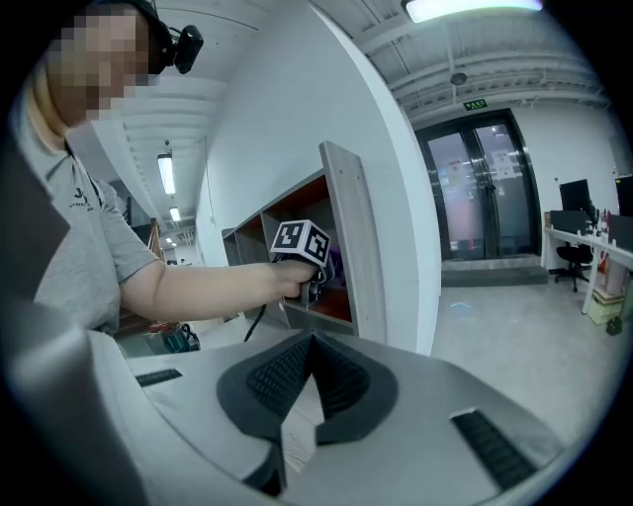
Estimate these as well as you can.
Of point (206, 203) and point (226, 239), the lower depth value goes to point (226, 239).
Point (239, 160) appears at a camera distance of 29.8 inches.
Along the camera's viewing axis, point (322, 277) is 10.6 inches out.
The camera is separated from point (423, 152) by 76.3 inches.
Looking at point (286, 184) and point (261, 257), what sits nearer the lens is point (286, 184).
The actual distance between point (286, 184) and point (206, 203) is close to 79.2 inches.
